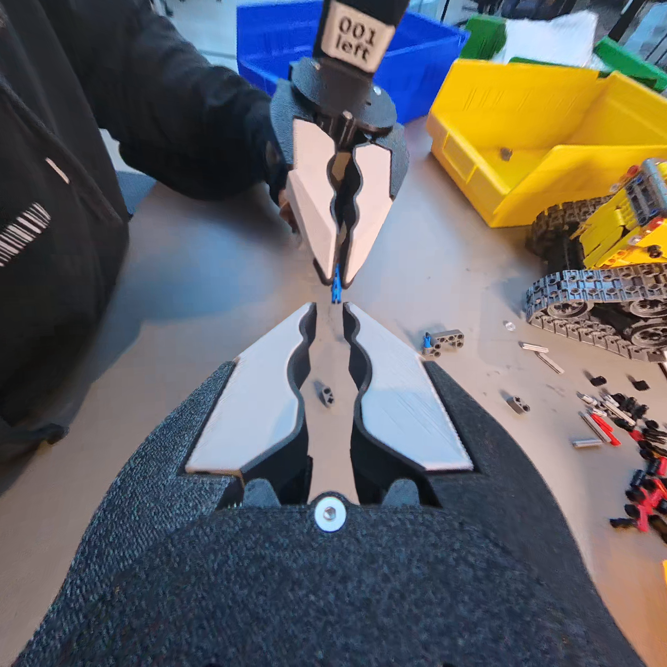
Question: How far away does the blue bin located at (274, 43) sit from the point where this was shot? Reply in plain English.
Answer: Looks like 428 millimeters.

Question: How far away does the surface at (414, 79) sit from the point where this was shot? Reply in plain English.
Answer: Looks like 409 millimeters.

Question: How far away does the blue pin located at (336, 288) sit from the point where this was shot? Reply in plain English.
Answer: Looks like 148 millimeters.

